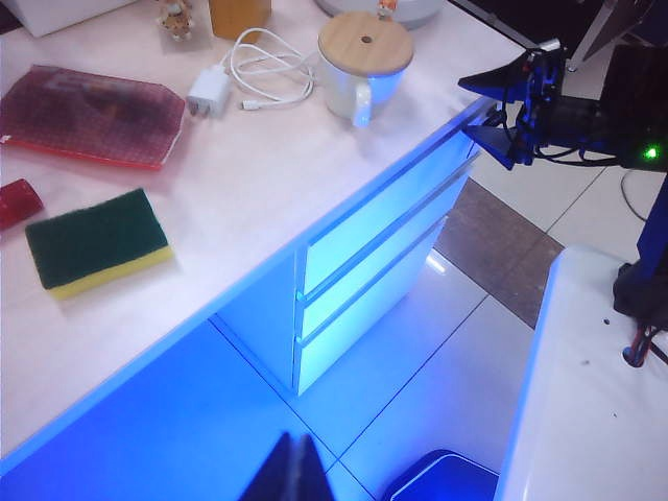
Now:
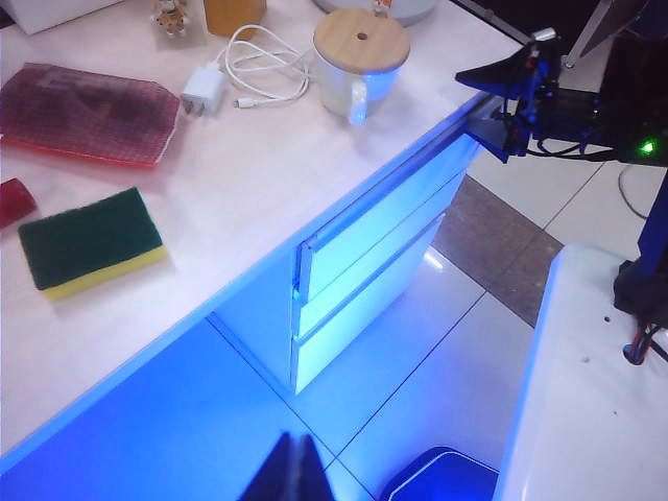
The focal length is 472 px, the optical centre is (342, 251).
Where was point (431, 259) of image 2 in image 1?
[433, 262]
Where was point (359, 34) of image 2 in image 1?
[363, 38]
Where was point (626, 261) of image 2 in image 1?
[626, 263]
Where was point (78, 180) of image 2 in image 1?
[85, 180]
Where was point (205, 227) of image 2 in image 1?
[209, 227]
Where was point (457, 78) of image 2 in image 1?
[460, 83]
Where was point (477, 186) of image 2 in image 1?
[479, 189]
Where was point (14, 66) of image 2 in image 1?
[21, 68]
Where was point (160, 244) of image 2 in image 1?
[165, 244]
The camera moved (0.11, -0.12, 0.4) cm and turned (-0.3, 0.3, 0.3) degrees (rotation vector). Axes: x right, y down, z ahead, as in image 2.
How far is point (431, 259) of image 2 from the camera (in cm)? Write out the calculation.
Match in image 1: (433, 262)
Lens distortion: small
With the camera's turn undone = (433, 262) rotated by (0.3, -0.3, -0.3) degrees = (430, 259)
Disparity in x = 430 - 431 = -1 px, too small to triangulate
Depth ≈ 143.2 cm
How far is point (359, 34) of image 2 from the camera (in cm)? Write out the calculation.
Match in image 1: (363, 38)
Lens distortion: small
With the camera's turn undone = (363, 38) rotated by (0.3, -0.3, -0.3) degrees = (359, 35)
Disparity in y = 35 - 34 = 1 px, too small to triangulate
Depth ≈ 51.0 cm
